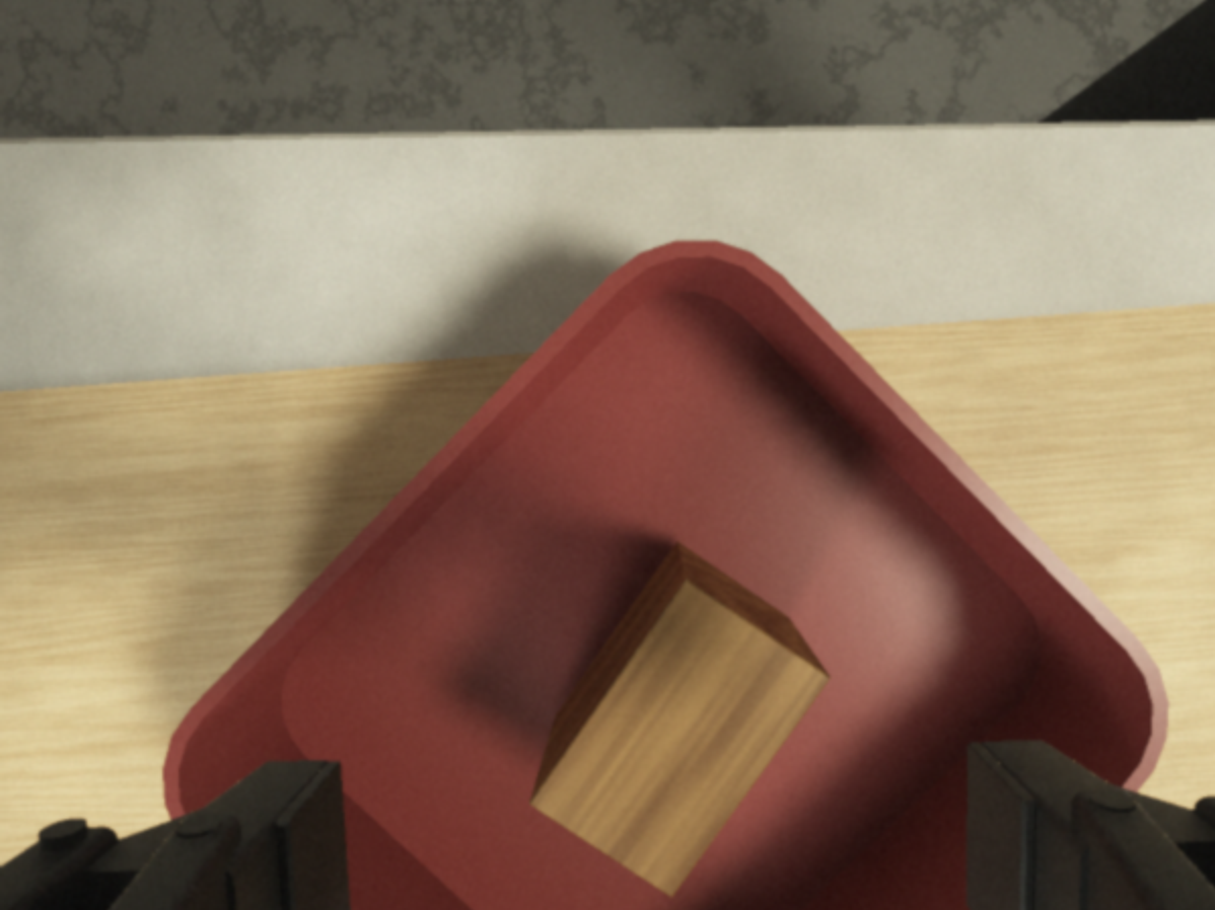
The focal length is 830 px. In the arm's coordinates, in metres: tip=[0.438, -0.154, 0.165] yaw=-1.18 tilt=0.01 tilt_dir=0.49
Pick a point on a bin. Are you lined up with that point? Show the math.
Bin: pixel (562, 560)
Spot straight below the gripper: (652, 679)
Error right in the image ≈ -0.025 m
Error up in the image ≈ 0.018 m
Image right, in the arm's axes = (cos(yaw), sin(yaw)) = (cos(-1.18), sin(-1.18)) = (0.381, -0.925)
Image up, in the arm's axes = (-sin(yaw), cos(yaw)) = (0.925, 0.381)
Move = error right × image right + error up × image up = -0.025 × (0.381, -0.925) + 0.018 × (0.925, 0.381) = (0.007, 0.030) m
Target = tip + move = (0.438, -0.154) + (0.007, 0.030) = (0.445, -0.124) m
Length of the move = √(0.007² + 0.030²) = 0.031 m
Lined up (within 0.02 m)? 0.031 ≥ 0.02, so no
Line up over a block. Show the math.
Block: pixel (676, 720)
Spot straight below the gripper: (652, 679)
Error right in the image ≈ 0.005 m
Error up in the image ≈ -0.010 m
Image right, in the arm's axes = (cos(yaw), sin(yaw)) = (cos(-1.18), sin(-1.18)) = (0.381, -0.925)
Image up, in the arm's axes = (-sin(yaw), cos(yaw)) = (0.925, 0.381)
Move = error right × image right + error up × image up = 0.005 × (0.381, -0.925) + (-0.010) × (0.925, 0.381) = (-0.007, -0.008) m
Target = tip + move = (0.438, -0.154) + (-0.007, -0.008) = (0.431, -0.162) m
Length of the move = √((-0.007)² + (-0.008)²) = 0.011 m
Lined up before the move (within 0.02 m)? 0.011 < 0.02, so yes
